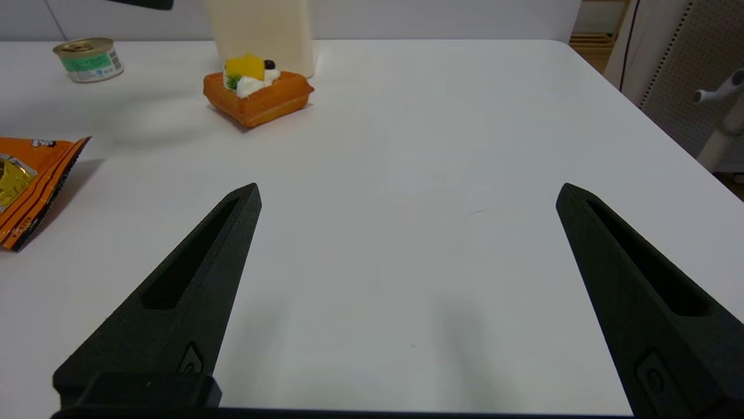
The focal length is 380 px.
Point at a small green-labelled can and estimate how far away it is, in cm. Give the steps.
Pixel: (89, 59)
Edges: (83, 38), (93, 82)
Span in pixels = √((93 − 83)² + (82 − 38)²) = 45 px
Physical span ≈ 5.8 cm
Depth = focal length × physical span / span in pixels = 380 × 5.8 / 45 = 49.0 cm
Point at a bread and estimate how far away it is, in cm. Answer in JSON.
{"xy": [258, 96], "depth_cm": 37.0}
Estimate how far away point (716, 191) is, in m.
0.310
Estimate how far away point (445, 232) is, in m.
0.276
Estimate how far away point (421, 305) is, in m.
0.230
